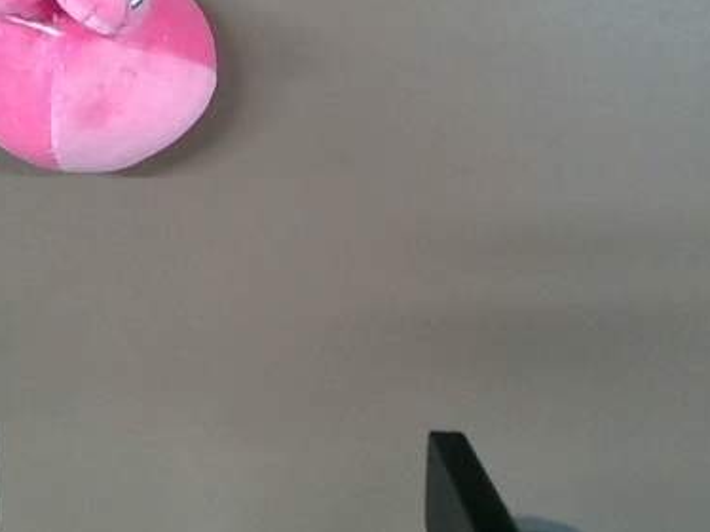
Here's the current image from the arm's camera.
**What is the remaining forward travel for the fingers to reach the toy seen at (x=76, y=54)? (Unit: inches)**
11.5in

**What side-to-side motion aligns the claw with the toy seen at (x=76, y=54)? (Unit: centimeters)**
Left: 10.1cm

